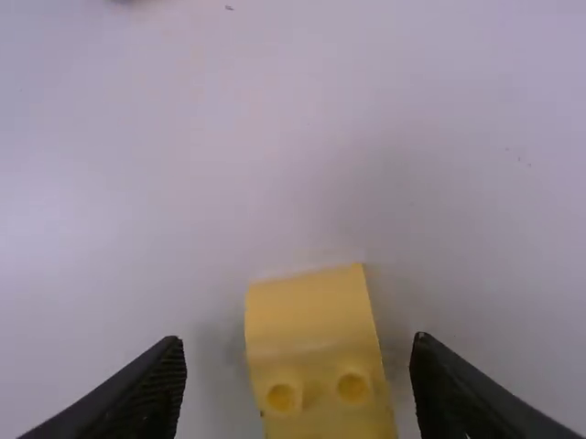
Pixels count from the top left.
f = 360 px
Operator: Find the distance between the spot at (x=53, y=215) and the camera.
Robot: Around 11.5 centimeters
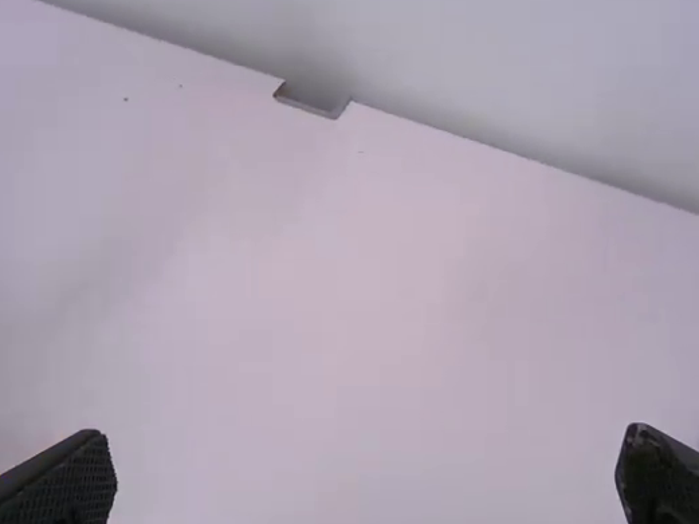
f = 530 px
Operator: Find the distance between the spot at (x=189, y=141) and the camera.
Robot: Around 43.3 centimeters
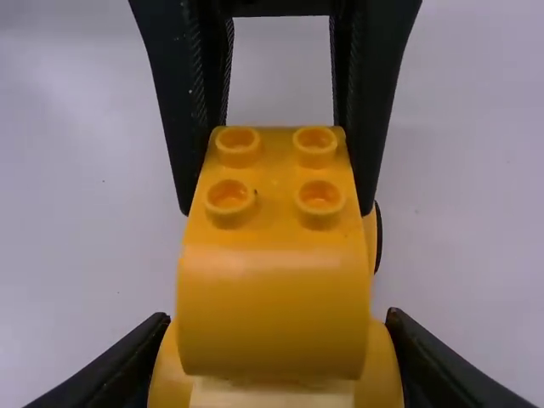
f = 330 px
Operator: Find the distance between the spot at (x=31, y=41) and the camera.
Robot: Around 24.7 centimeters
